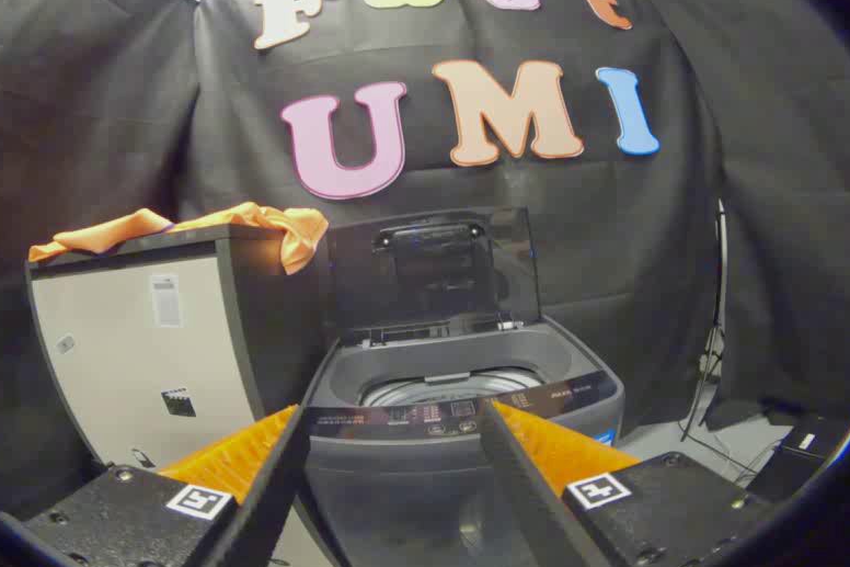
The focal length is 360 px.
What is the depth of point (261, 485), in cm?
7.9
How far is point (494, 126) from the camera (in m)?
0.838
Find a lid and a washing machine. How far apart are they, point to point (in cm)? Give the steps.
Lid: at (429, 269), depth ≈ 60.7 cm
Washing machine: at (449, 343), depth ≈ 57.0 cm
Gap across the image ≈ 14.3 cm
Depth gap = 60.7 − 57.0 = 3.7 cm
Straight-line distance = √(gap across the image² + depth gap²) = √(14.3² + 3.7²) = 14.8 cm
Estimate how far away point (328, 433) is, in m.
0.323
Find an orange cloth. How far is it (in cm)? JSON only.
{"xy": [303, 225], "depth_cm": 49.1}
